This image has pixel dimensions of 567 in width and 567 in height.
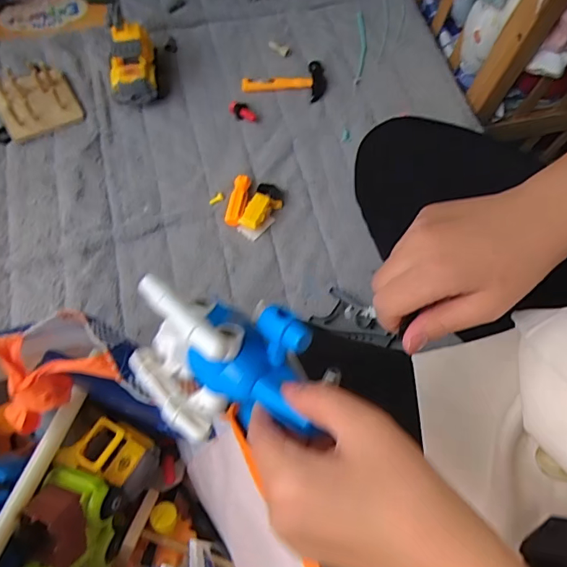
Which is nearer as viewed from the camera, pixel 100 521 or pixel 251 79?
pixel 100 521

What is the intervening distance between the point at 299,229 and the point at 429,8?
1.778 feet

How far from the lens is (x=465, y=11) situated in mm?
741

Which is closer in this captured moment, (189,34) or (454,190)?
(454,190)

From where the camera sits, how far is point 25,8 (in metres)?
0.775

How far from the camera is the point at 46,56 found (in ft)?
2.427

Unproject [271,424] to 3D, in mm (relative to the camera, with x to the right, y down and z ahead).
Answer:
(-7, 79, 256)

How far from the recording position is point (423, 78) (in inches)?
31.08

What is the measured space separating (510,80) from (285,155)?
387 mm

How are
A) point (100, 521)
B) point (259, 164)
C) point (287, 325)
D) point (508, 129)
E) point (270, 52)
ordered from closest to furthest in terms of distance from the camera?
point (287, 325) < point (100, 521) < point (259, 164) < point (270, 52) < point (508, 129)

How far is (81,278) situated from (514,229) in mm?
546

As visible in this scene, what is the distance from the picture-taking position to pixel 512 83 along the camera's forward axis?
73.9 cm

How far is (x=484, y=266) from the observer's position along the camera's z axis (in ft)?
0.895

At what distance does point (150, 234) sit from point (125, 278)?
0.242ft

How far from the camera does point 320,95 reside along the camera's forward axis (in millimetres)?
753

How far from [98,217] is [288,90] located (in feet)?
1.228

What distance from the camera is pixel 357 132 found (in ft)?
2.396

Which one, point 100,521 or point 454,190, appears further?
point 454,190

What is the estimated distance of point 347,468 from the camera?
219 mm

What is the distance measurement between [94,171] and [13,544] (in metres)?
0.495

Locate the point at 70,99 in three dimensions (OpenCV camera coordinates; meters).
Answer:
(-0.342, -0.295, 0.711)

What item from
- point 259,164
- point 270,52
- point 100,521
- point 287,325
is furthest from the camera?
point 270,52

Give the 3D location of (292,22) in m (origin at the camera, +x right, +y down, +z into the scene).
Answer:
(0.016, -0.476, 0.811)
